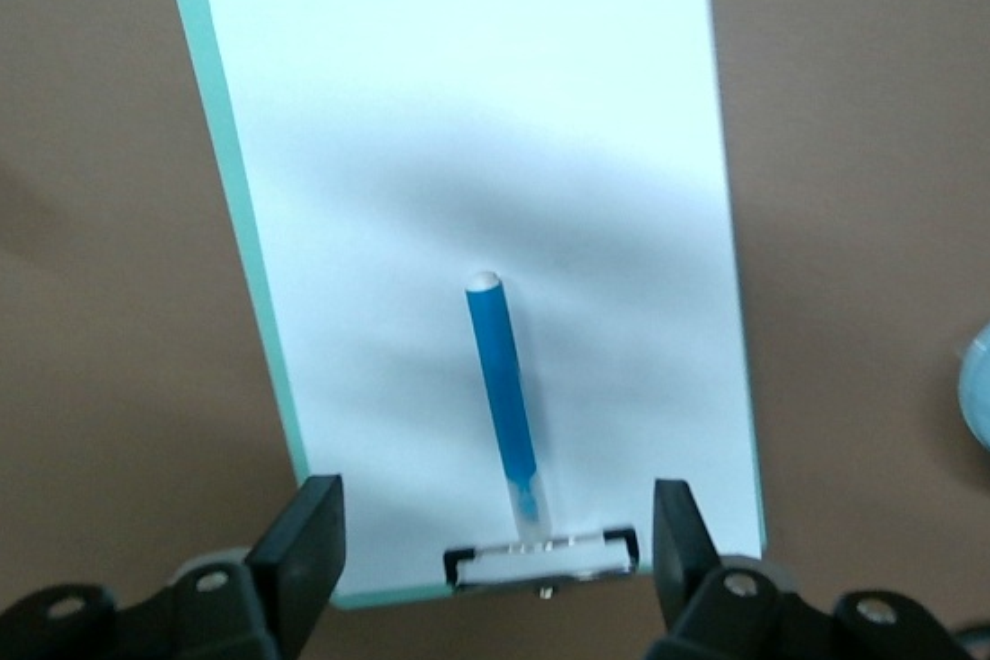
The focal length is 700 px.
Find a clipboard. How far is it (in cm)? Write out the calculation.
Position in the image: (443, 105)
Endpoints: (249, 282), (729, 219)
Size in the image = √((729 − 249)² + (282 − 219)²) = 484 px
True size ≈ 22.1 cm
Distance = focal length × true size ÷ size in the image = 700 × 22.1 ÷ 484 = 32.0 cm
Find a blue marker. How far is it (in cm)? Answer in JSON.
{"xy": [483, 290], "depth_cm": 30.8}
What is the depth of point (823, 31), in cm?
29.6
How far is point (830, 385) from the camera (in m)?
0.326
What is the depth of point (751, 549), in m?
0.340
